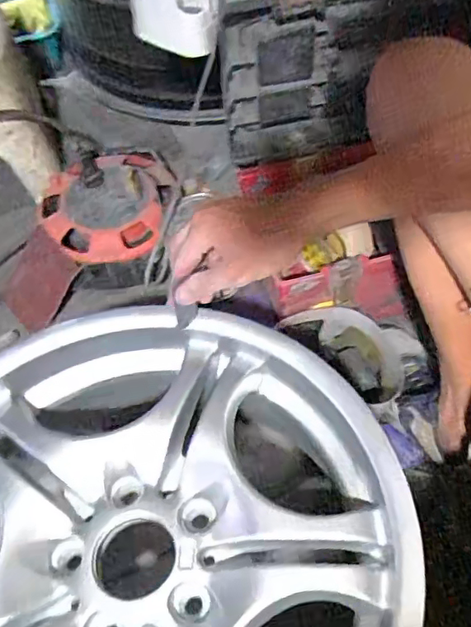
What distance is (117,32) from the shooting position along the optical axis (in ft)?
2.974

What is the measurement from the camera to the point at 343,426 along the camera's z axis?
0.512 metres

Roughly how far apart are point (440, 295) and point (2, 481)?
46.3 cm

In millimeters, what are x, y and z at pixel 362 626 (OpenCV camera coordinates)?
(106, 258, 439)

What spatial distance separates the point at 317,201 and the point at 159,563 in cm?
45.1

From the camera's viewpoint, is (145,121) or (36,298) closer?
(36,298)

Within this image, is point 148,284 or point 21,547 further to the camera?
point 148,284

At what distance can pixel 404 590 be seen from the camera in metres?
0.426

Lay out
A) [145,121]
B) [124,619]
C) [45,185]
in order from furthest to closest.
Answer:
[145,121] > [45,185] > [124,619]

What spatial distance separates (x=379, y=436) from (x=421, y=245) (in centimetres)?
21.4

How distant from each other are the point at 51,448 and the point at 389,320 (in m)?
0.489

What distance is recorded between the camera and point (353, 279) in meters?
0.689

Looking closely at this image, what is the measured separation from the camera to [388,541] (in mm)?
457

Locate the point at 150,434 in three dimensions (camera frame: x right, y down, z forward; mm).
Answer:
(-76, 117, 534)

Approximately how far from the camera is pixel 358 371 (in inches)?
28.29

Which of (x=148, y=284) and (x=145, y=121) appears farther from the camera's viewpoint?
(x=145, y=121)

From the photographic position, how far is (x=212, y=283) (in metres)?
0.483

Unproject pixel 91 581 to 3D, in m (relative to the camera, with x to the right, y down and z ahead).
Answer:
(-0.114, 0.220, 0.460)

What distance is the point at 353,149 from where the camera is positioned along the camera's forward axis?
30.13 inches

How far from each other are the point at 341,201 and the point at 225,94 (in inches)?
12.32

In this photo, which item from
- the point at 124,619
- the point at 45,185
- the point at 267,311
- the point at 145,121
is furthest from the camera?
the point at 145,121

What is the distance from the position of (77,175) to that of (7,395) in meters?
0.380

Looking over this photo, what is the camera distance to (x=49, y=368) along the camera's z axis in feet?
1.872
